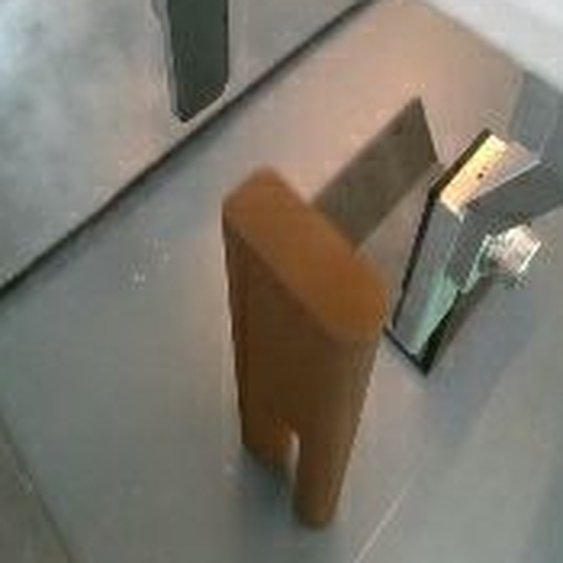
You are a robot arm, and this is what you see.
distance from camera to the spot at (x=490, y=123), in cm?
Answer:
42.2
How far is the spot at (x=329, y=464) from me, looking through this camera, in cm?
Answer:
21.5
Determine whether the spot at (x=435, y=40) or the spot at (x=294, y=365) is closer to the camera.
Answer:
spot at (x=294, y=365)
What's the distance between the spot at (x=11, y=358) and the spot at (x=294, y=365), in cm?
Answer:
22.0
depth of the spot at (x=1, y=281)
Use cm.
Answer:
32.8
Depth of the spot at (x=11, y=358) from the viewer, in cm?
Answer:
31.4
